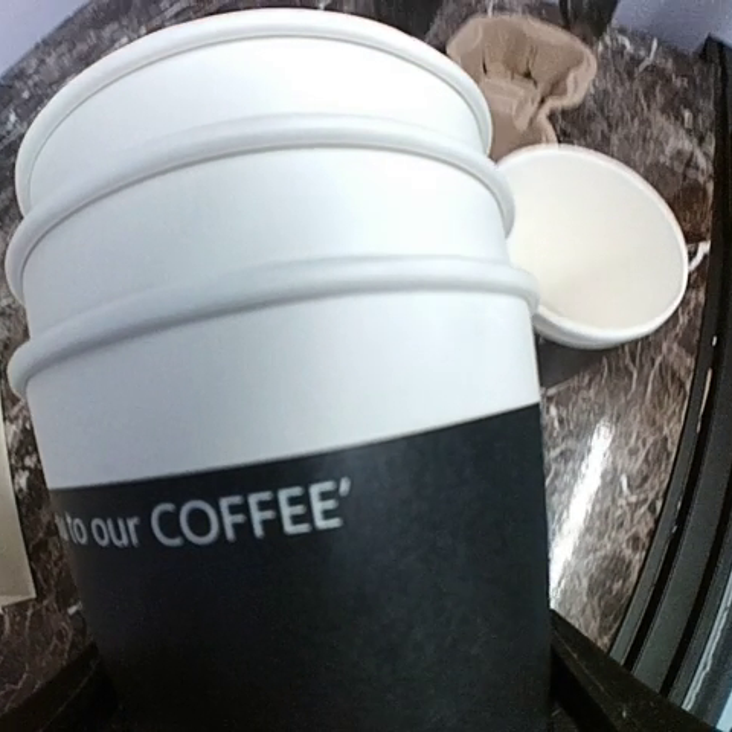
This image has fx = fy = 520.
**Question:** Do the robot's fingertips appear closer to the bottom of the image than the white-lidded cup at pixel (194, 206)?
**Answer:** Yes.

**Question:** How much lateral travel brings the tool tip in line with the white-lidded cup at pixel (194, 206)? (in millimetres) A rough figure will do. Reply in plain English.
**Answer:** For the fingers to line up with the white-lidded cup at pixel (194, 206), the hand should shift 16 mm left.

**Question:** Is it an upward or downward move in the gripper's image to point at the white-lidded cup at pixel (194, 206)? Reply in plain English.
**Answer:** Seen from the hand camera, aiming at the white-lidded cup at pixel (194, 206) calls for a shift up.

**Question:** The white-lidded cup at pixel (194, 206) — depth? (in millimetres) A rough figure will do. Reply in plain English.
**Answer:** Seen from the camera, the white-lidded cup at pixel (194, 206) lies at a depth of 51 mm.

